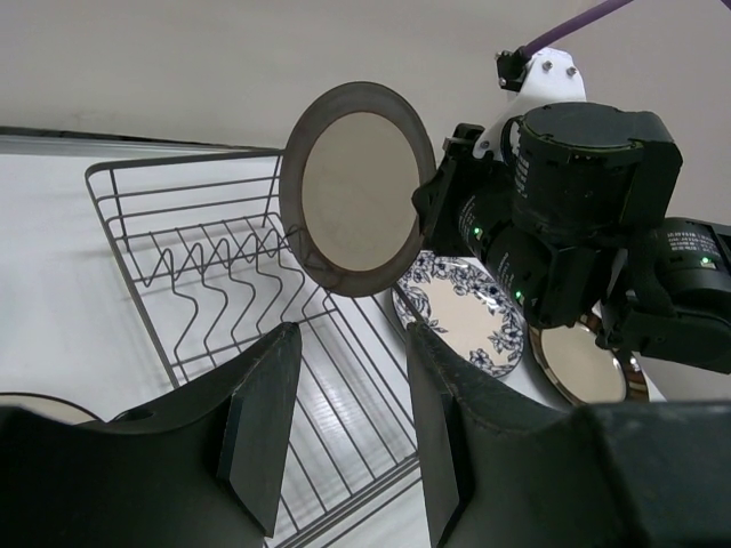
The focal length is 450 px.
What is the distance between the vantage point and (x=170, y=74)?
1.932 ft

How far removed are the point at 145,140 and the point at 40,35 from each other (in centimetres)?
16.8

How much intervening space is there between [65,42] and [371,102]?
0.375m

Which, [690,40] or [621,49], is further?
[621,49]

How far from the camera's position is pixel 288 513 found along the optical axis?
1.309ft

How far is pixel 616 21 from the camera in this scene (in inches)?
30.05

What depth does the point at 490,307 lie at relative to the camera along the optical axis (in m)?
0.694

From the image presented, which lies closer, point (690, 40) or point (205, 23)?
point (205, 23)

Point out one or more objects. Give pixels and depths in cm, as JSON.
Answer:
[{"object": "dark-rimmed plate", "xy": [360, 188], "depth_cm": 47.0}]

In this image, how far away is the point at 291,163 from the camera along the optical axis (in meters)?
0.505

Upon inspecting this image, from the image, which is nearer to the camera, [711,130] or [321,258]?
[321,258]

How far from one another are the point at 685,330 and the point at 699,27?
2.262 ft

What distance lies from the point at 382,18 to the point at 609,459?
73.8cm

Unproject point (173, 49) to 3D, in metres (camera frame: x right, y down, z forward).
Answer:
(-0.250, -0.295, 0.565)

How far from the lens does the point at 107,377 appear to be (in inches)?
16.38

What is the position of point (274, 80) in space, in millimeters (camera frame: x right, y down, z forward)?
(-139, -296, 659)

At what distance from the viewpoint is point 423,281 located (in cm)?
67.1

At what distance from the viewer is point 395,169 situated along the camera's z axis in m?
0.438
